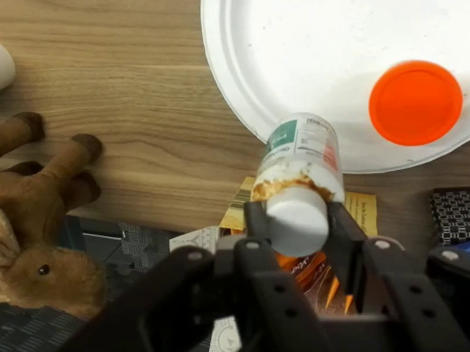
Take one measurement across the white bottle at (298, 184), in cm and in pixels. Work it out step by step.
Real size ≈ 3.9 cm
Opposite edges: (258, 171), (344, 199)
Size in pixels = √((344 − 258)² + (199 − 171)²) = 90 px
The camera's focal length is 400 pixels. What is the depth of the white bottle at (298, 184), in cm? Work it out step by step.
Depth = focal length × real size ÷ size in pixels = 400 × 3.9 ÷ 90 = 17.3 cm
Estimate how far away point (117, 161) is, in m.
0.400
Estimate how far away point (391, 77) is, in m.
0.233
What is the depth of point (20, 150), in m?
0.434
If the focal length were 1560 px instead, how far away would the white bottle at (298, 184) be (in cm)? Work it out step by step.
Depth = focal length × real size ÷ size in pixels = 1560 × 3.9 ÷ 90 = 67.6 cm
